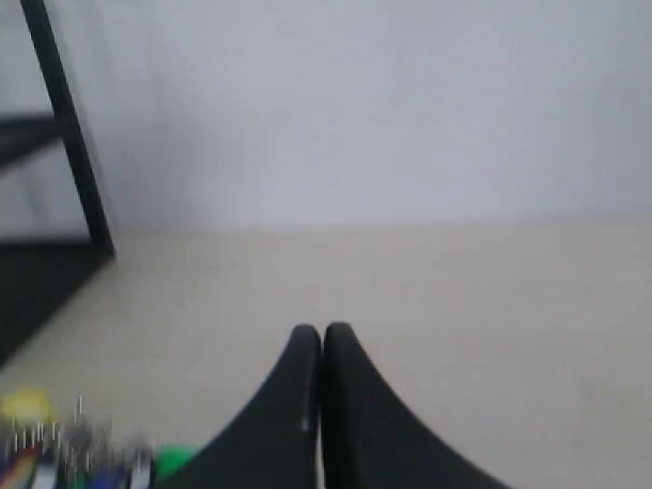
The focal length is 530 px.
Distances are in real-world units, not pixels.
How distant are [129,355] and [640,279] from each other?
528mm

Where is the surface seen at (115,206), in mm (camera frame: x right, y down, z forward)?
(-302, -55, 761)

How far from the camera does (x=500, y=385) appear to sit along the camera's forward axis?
17.14 inches

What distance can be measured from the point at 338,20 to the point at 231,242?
1.071ft

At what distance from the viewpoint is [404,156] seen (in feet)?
2.202

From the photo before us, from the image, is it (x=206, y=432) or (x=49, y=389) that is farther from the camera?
(x=49, y=389)

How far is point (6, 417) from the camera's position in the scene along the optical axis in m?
0.433

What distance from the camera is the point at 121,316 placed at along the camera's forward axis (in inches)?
23.36

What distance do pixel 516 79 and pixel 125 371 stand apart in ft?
1.729

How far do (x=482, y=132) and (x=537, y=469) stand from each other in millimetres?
409

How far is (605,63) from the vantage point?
596 millimetres

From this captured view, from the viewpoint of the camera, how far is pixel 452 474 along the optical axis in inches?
2.60

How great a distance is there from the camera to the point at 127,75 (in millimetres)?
656

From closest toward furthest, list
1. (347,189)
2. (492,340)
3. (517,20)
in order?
(492,340), (517,20), (347,189)

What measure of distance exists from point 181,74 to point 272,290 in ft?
0.956

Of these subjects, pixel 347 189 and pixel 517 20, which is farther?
pixel 347 189

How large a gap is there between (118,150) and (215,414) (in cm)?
42.7

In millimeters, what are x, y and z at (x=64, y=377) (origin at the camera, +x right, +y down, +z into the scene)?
(-245, 125, 505)

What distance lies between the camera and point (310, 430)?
0.077m

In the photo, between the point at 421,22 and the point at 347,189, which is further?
the point at 347,189

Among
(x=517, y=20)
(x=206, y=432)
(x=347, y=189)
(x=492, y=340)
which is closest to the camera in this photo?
(x=206, y=432)

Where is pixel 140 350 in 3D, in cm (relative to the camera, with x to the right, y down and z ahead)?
(-18.4, 10.5, 53.0)

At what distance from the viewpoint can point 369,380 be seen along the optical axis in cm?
9.2
